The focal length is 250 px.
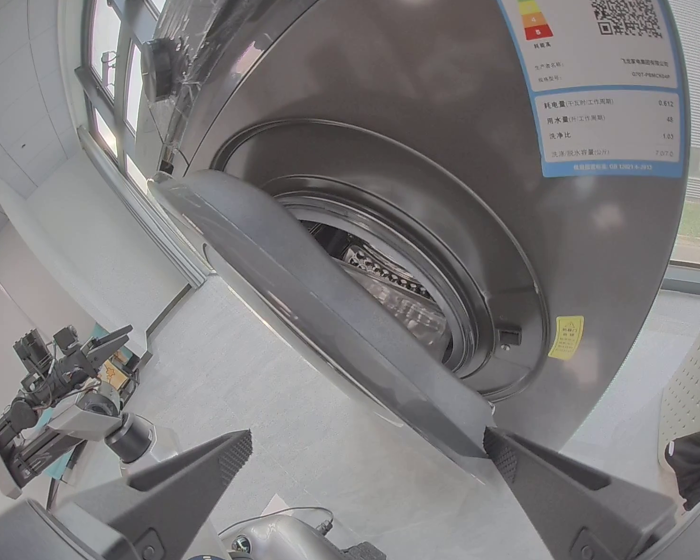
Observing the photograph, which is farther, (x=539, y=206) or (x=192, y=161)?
(x=192, y=161)

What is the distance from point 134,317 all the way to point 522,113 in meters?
3.489

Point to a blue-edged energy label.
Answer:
(598,59)

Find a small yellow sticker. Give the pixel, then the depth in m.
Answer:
[566, 336], 0.134 m

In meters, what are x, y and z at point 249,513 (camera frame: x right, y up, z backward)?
(-0.339, -0.739, -0.553)

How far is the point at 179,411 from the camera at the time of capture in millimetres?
1197

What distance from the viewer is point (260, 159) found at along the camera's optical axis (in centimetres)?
18.4

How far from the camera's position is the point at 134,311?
2345 mm

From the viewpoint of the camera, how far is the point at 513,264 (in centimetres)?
13.0

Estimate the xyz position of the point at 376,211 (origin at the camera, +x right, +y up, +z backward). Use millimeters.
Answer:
(18, 48, -170)

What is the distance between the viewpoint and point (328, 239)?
0.573 m

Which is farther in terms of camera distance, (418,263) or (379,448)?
(379,448)

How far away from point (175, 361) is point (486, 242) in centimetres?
234.1

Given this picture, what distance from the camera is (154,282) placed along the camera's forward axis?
2470 millimetres

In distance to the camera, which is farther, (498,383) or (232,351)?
(232,351)

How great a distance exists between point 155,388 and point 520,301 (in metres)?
2.430

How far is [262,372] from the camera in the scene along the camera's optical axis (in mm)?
1078

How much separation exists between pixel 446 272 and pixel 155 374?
262.7 centimetres

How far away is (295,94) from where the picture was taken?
12.4cm
